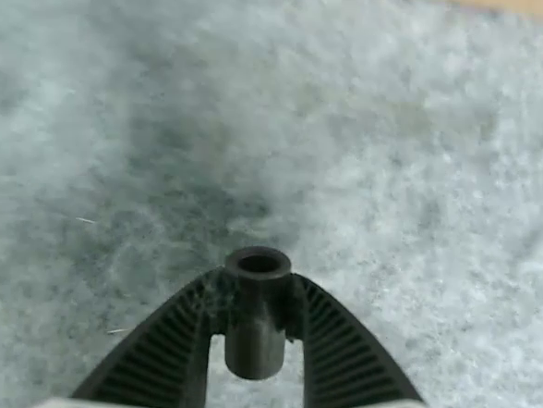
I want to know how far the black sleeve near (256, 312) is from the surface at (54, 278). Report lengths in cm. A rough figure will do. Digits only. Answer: 10
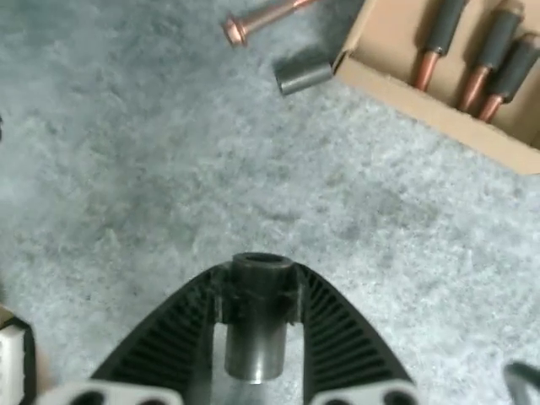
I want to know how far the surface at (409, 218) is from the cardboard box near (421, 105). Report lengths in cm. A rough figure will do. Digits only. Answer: 8
